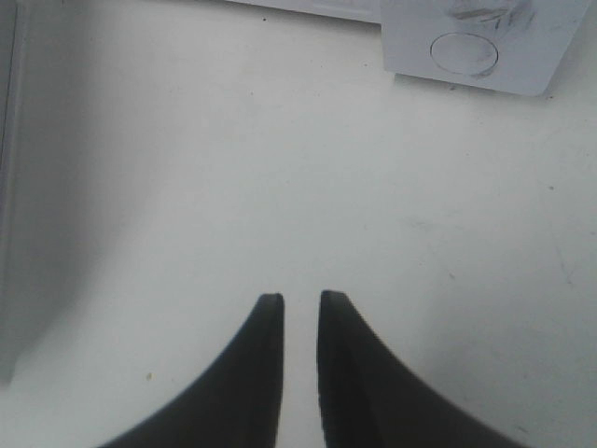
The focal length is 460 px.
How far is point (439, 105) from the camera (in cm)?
30.6
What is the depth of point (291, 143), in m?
0.32
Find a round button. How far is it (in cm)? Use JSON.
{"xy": [463, 53], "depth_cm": 26.0}
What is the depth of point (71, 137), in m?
0.36
